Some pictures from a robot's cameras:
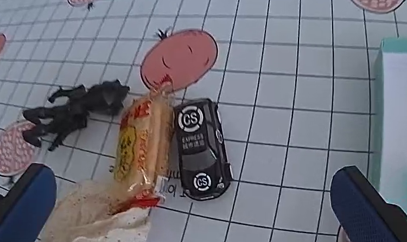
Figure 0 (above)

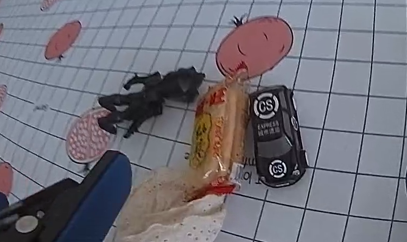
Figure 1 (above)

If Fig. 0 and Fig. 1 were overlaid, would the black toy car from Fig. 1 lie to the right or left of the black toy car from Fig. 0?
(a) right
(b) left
a

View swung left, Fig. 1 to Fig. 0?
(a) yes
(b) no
b

